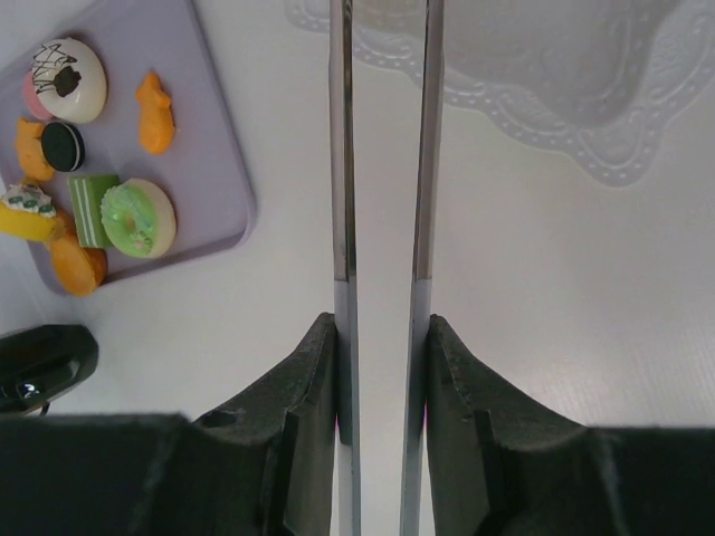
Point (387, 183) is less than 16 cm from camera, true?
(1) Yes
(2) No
(2) No
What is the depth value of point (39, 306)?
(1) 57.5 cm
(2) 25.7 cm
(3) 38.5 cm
(1) 57.5 cm
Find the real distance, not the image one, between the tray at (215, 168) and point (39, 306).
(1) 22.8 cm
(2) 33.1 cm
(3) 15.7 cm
(2) 33.1 cm
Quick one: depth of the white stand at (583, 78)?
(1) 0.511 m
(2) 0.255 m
(2) 0.255 m
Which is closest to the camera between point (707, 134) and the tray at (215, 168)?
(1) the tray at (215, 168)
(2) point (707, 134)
(2) point (707, 134)
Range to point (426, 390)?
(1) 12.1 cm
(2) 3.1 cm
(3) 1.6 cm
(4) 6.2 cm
(1) 12.1 cm
